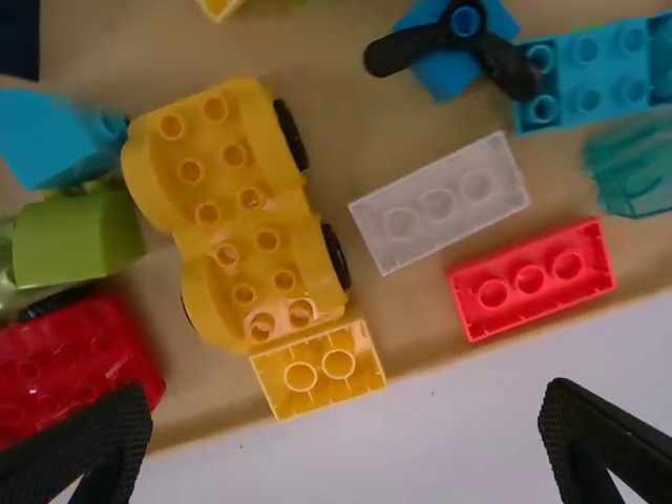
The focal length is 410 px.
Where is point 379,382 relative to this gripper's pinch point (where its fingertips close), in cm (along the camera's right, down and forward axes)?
(1.3, 1.7, 7.1)

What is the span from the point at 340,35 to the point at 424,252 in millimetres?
91

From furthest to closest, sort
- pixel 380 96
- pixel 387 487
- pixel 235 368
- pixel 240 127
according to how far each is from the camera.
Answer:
pixel 387 487 → pixel 235 368 → pixel 380 96 → pixel 240 127

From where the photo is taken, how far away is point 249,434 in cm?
19.9

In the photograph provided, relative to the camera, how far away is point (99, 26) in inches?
6.14

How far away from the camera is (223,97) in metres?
0.137

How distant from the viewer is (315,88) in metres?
0.162

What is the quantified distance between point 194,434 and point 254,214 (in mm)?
116

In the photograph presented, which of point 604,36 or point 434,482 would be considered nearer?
point 604,36

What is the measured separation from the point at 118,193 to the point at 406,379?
14.8 cm

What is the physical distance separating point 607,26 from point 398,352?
0.148 metres

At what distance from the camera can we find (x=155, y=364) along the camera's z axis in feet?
0.592

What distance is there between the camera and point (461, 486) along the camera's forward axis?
0.683 ft

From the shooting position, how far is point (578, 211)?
0.174 meters

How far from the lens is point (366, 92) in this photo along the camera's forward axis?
6.39 inches

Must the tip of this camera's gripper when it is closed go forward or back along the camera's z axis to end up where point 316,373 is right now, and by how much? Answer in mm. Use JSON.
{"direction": "forward", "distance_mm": 71}

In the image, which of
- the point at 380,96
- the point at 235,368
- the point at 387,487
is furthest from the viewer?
the point at 387,487

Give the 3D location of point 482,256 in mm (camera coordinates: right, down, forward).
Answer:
(58, 0, 174)

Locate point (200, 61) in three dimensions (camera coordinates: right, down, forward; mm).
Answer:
(-57, -76, 159)

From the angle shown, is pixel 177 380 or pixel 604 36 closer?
pixel 604 36

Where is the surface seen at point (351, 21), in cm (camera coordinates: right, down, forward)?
(0.2, -9.0, 15.6)

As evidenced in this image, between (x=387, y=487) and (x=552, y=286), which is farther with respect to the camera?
(x=387, y=487)

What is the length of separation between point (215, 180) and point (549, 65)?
4.90 inches

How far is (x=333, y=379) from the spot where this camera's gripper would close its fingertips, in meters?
0.074

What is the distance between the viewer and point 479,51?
5.31 inches

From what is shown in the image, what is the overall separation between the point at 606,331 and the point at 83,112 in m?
0.233

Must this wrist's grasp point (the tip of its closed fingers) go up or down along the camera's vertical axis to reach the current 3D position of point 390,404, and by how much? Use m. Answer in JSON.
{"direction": "down", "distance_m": 0.037}
